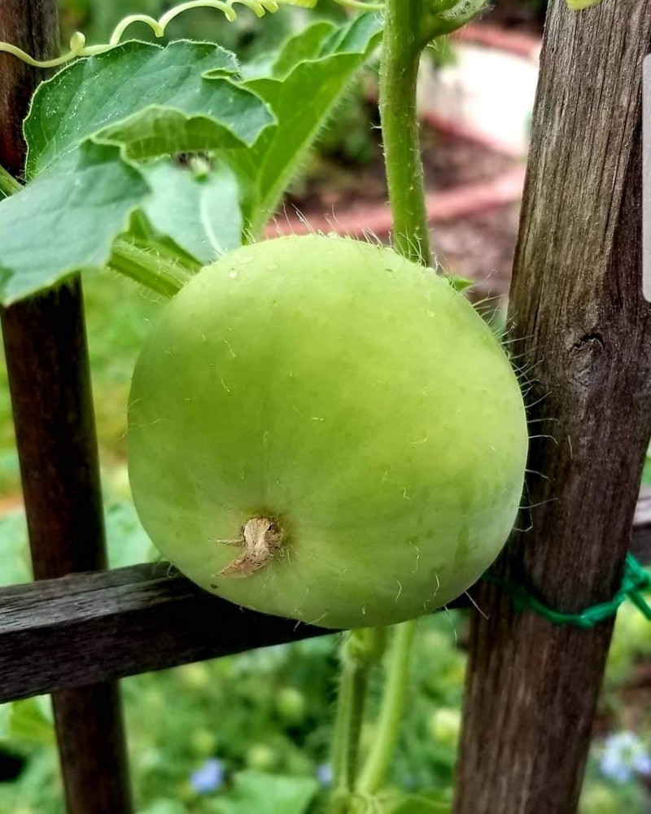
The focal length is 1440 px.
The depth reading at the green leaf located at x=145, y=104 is 37 cm.
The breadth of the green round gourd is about 10 cm.
